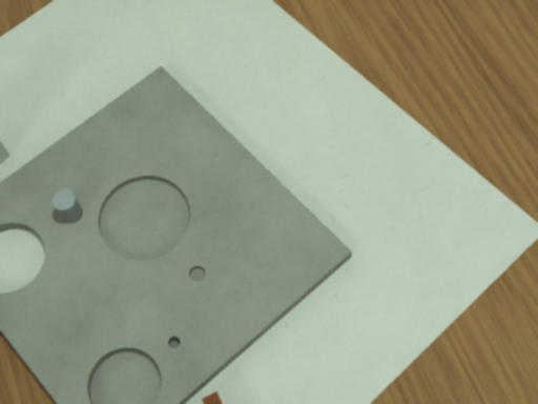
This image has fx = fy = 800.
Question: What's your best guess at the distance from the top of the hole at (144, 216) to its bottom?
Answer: ~0.5 cm

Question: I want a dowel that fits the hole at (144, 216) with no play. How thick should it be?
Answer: ~5.3 cm

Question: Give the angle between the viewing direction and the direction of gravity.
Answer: ~26 deg

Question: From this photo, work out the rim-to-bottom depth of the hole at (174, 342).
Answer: ~0.7 cm

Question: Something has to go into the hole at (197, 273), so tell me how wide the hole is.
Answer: ~0.9 cm

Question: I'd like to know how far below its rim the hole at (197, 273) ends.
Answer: ~0.4 cm

